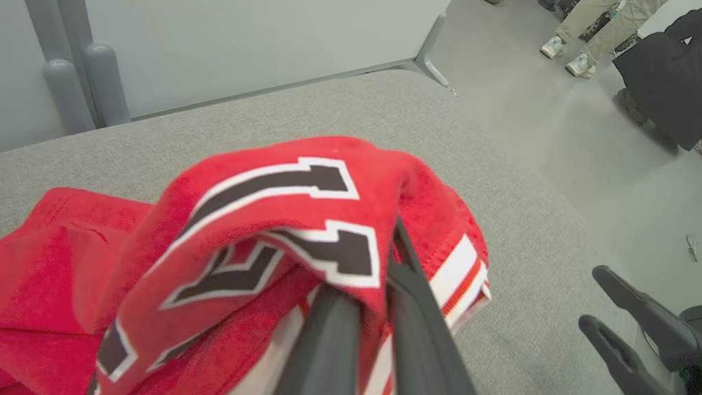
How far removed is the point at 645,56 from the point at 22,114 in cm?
226.8

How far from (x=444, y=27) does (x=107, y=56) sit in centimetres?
150.1

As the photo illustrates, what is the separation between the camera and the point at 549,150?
130.5 centimetres

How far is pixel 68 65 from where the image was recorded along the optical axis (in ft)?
1.516

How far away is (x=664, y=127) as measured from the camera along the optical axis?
160.1 cm

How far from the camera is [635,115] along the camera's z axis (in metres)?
1.808

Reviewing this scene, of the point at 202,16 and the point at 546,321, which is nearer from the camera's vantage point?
the point at 546,321

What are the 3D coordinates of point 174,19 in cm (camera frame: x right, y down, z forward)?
(-27.8, -28.0, 53.7)

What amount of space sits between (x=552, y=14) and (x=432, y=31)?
1.939 meters

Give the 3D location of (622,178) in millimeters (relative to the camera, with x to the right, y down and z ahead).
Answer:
(1155, -82, 1392)

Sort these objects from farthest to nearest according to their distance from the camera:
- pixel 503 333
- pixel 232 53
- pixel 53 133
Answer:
pixel 232 53, pixel 53 133, pixel 503 333

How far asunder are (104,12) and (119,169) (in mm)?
343

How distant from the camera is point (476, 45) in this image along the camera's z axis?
5.341 ft

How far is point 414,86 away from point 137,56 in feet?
1.437

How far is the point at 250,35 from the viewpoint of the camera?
2.145ft

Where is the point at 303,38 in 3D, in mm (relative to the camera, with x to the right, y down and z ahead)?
(-104, -349, 751)

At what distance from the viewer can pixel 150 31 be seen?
52.7 centimetres

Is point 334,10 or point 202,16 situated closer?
point 202,16

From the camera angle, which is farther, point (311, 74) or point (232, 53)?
point (311, 74)

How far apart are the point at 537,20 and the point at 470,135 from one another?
7.608 feet

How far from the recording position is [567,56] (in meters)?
2.018

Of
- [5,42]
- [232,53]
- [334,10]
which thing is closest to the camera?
[5,42]

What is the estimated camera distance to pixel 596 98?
71.63 inches
